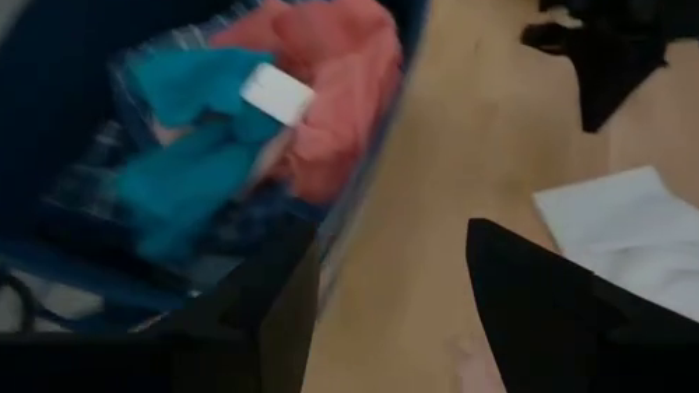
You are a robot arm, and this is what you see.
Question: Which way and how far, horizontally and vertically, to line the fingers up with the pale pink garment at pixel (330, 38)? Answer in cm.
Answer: left: 3.0 and up: 2.5

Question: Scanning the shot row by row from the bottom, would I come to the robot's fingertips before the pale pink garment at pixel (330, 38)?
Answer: yes

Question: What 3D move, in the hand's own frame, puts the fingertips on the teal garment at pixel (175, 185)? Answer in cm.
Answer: left: 14.7, down: 7.9 and forward: 22.1

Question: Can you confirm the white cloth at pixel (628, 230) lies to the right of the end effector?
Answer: yes

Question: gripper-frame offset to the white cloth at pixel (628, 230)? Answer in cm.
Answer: right: 26.9, down: 16.6 and forward: 31.2

